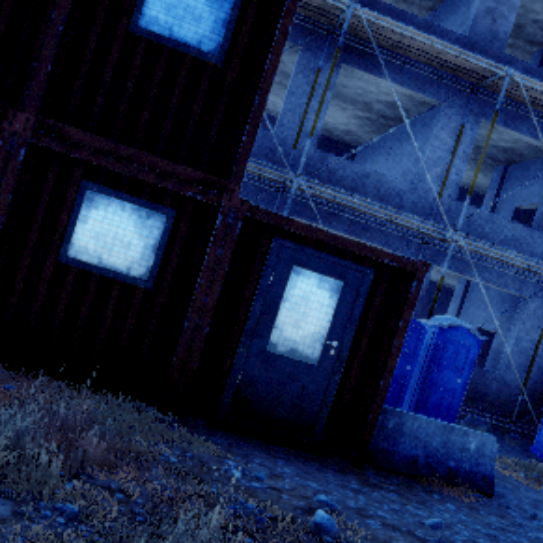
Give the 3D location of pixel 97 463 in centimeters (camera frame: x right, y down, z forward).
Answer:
(-135, 150, 447)

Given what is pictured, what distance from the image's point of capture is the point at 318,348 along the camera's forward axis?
7.12m

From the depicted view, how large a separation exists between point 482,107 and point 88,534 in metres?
15.5

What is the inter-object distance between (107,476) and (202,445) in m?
1.73

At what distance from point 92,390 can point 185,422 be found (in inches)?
43.8

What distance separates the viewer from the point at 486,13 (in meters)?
16.1

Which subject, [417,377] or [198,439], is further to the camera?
[417,377]

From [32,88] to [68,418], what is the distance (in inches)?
142

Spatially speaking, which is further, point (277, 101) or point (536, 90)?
point (277, 101)

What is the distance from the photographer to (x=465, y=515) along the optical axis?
6.62 metres

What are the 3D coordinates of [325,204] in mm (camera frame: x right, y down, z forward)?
(1325, -1640, 15371)

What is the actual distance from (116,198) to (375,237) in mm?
10101

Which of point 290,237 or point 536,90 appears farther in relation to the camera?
point 536,90

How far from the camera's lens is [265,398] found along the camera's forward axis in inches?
275

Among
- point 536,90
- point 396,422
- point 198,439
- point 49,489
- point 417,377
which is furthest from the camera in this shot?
point 536,90

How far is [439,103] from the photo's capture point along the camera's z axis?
15734 millimetres

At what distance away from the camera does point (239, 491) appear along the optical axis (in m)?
4.70

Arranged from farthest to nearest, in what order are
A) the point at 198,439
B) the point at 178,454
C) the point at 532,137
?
the point at 532,137, the point at 198,439, the point at 178,454

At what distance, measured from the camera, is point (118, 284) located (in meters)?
6.59

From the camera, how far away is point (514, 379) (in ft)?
54.4

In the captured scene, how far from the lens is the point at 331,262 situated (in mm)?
7112

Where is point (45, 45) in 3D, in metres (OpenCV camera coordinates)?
(-2.40, -2.36, 6.33)

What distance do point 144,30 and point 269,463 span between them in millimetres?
4838
